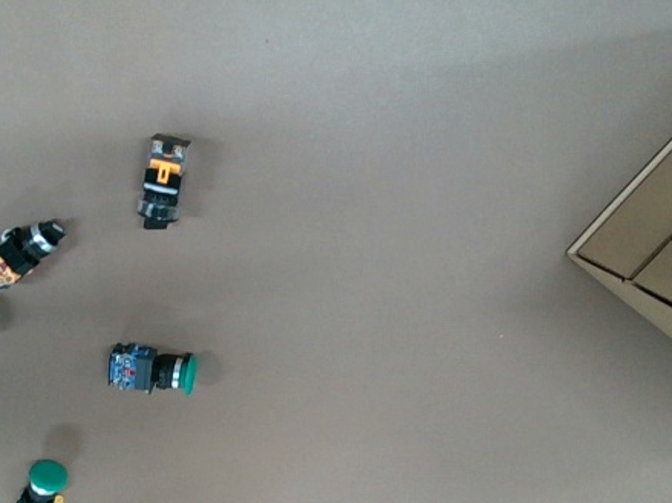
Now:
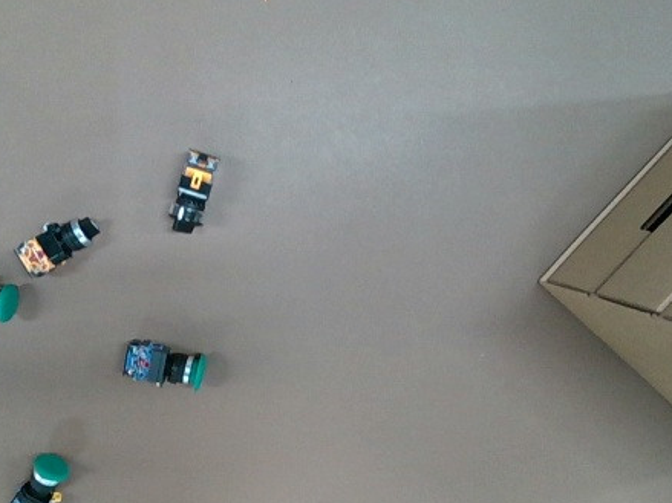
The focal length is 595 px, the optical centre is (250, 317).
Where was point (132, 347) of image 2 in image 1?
[115, 356]
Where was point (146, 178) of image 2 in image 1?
[108, 169]
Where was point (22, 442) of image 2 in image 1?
[15, 450]
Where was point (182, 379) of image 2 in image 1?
[172, 385]
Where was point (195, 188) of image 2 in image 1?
[162, 183]
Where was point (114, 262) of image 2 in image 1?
[85, 264]
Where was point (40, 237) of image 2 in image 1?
[0, 248]
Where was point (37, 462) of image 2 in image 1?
[32, 473]
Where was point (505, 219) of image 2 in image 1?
[527, 185]
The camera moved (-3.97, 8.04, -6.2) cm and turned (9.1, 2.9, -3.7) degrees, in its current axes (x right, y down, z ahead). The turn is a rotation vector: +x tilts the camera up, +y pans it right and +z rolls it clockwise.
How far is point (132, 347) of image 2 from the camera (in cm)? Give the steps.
In image 1: (115, 356)
Lens distortion: small
Without the rotation = (115, 356) rotated by (-9.1, -2.9, 3.7) degrees = (74, 444)
Shift in y = 444 - 347 = 97 px
Pixels from centre = 444 - 317 = 127 px
Depth = (focal length * move down - pixels from centre * move ahead) / shift = (595 * 8.04 - 127 * (-6.2)) / 97 = (4783.8 - (-787.4)) / 97 = 5571.2 / 97 = 57.4 cm
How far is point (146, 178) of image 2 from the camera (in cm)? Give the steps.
In image 1: (108, 169)
Lens distortion: small
Without the rotation = (108, 169) rotated by (-9.1, -2.9, 3.7) degrees = (87, 255)
Shift in y = 255 - 178 = 77 px
Pixels from centre = 255 - 317 = -62 px
Depth = (focal length * move down - pixels from centre * move ahead) / shift = (595 * 8.04 - (-62) * (-6.2)) / 77 = (4783.8 - 384.4) / 77 = 4399.4 / 77 = 57.1 cm
